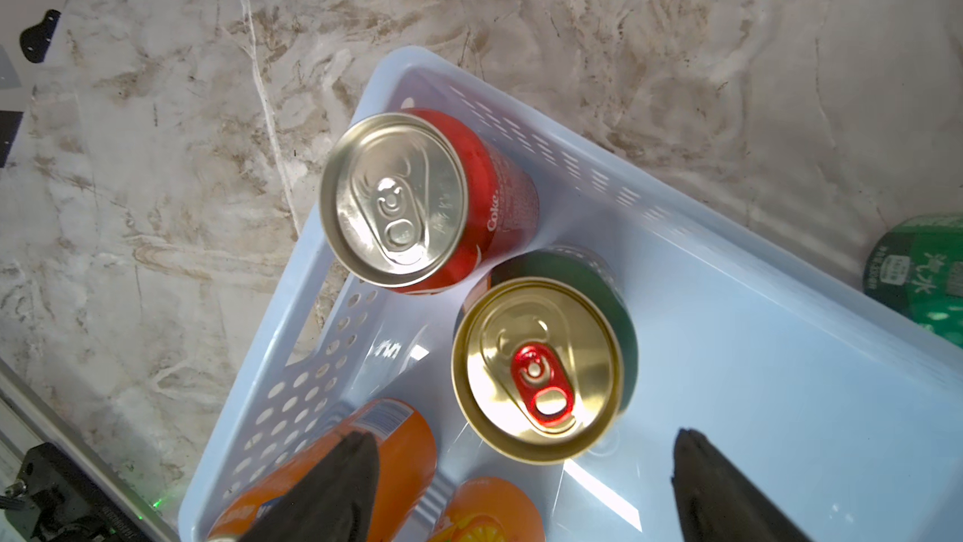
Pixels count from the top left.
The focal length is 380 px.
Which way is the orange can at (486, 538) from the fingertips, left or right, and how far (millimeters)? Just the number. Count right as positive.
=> -20
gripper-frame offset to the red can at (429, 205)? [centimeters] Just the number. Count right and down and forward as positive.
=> [-3.3, -3.9, 5.4]
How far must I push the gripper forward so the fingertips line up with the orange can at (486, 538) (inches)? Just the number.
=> 1.6
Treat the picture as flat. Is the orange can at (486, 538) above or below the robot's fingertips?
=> below
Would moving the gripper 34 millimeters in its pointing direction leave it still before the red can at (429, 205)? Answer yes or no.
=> yes
